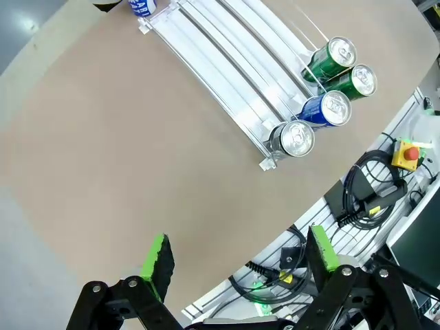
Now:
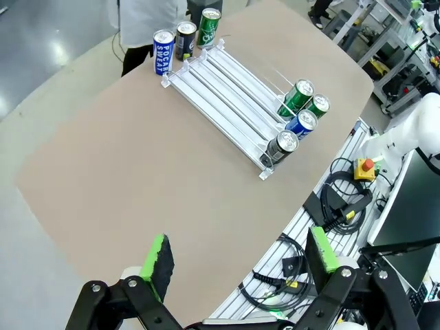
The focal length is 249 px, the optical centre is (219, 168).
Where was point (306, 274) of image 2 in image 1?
[305, 269]
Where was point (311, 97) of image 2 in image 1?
[349, 68]
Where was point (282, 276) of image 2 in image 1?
[276, 267]
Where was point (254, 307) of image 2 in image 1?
[239, 294]
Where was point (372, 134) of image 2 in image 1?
[425, 108]
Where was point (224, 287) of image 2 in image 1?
[198, 288]
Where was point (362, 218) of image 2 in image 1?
[388, 214]
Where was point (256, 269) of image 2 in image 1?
[250, 255]
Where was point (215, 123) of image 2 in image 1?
[207, 86]
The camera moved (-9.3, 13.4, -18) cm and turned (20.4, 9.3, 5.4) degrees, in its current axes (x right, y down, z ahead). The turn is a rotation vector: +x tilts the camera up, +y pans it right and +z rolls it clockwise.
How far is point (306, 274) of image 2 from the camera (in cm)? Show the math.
Same point in image 1: (305, 269)
Lens distortion: too large to triangulate
Estimated depth ≈ 71.4 cm
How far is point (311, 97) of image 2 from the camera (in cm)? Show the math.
Same point in image 1: (349, 68)
Lens distortion: too large to triangulate
Estimated depth ≈ 58.5 cm
